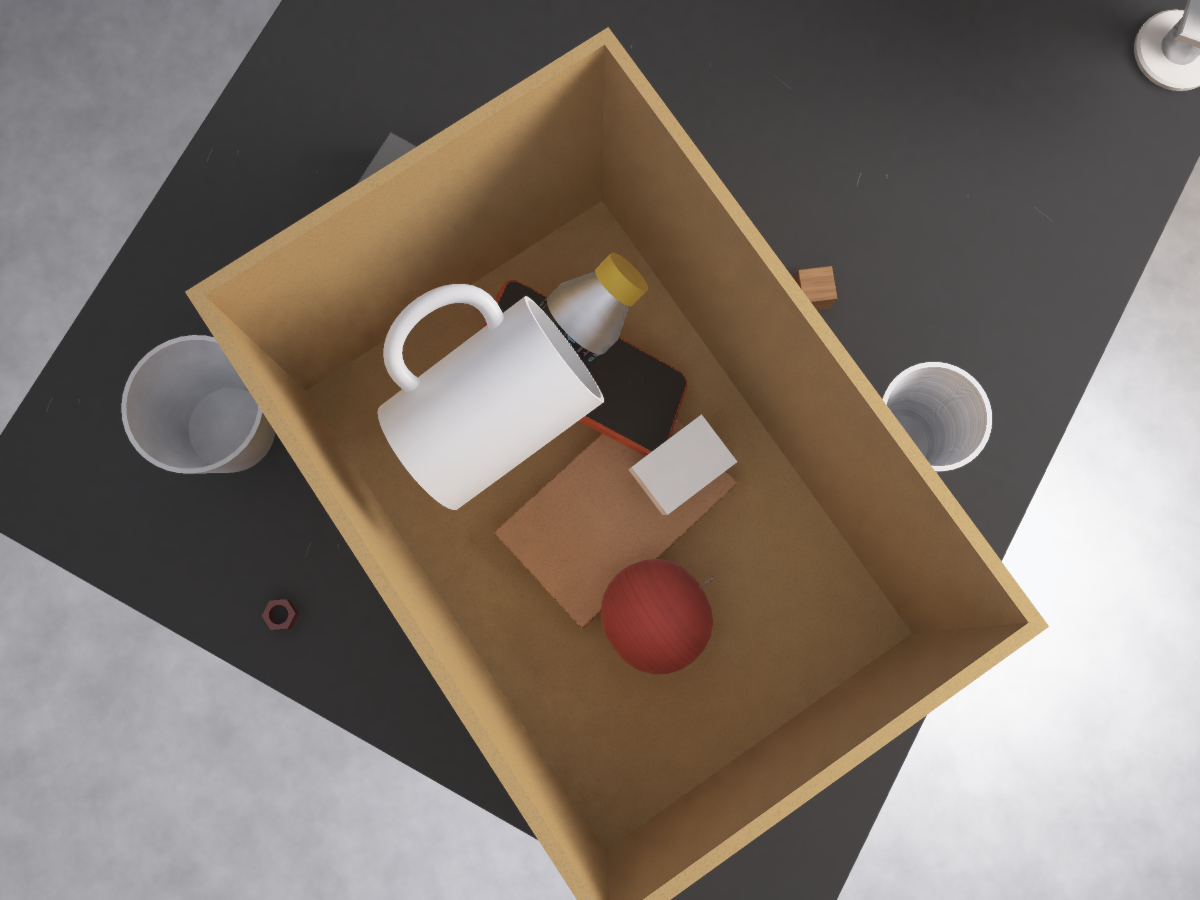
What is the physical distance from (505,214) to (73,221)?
42.47 inches

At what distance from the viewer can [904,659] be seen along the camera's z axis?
0.715 meters

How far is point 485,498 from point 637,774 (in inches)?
8.16

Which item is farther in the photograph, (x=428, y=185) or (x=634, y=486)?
(x=634, y=486)

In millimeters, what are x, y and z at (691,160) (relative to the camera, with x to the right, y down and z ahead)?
(47, -150, 622)

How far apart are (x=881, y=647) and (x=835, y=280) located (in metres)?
0.255

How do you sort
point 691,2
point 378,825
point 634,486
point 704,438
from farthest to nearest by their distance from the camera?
point 378,825, point 691,2, point 634,486, point 704,438

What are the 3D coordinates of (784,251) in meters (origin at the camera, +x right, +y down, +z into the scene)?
(0.130, -0.140, 0.844)

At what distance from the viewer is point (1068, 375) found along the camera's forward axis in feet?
2.719

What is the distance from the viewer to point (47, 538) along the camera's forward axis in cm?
80.6

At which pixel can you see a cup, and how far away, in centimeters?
(941, 412), 78.2 centimeters

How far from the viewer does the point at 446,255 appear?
2.491 ft

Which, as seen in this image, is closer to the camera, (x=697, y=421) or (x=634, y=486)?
(x=697, y=421)

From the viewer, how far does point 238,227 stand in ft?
2.771

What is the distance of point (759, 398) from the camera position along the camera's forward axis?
0.784m

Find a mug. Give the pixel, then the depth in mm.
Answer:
(482, 395), 625 mm

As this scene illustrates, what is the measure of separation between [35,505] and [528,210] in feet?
1.273

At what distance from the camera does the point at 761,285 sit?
0.639m

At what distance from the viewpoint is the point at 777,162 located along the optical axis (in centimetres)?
85.5
